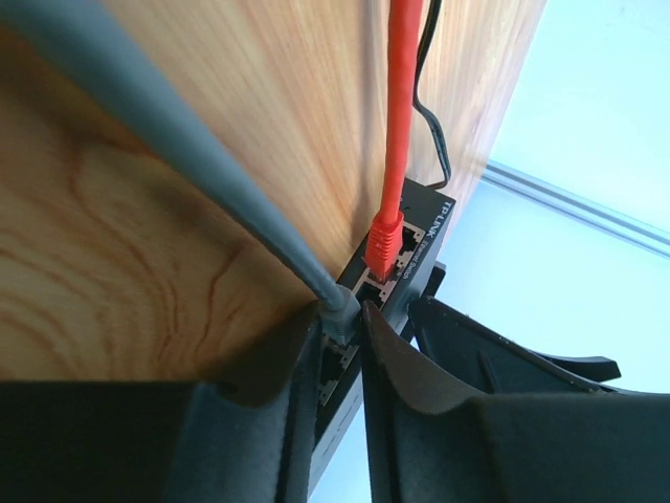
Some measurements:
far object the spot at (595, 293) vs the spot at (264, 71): the spot at (595, 293)
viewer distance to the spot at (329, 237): 128 millimetres
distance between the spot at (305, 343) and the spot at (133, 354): 42 millimetres
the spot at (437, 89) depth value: 161 millimetres
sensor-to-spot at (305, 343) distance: 100 millimetres
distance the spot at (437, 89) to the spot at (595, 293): 622 millimetres
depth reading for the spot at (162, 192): 56 millimetres
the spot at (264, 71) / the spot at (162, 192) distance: 24 millimetres
